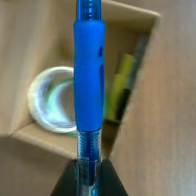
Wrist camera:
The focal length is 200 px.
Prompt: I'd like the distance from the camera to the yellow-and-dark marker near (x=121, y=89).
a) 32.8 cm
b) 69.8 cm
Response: a) 32.8 cm

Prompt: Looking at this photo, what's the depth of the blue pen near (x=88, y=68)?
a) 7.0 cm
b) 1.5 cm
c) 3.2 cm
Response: a) 7.0 cm

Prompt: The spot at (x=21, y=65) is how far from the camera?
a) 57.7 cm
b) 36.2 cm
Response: b) 36.2 cm

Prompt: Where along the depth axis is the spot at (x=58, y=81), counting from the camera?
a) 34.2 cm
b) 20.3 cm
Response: a) 34.2 cm

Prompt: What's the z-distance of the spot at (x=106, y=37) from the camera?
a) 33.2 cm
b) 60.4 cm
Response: a) 33.2 cm

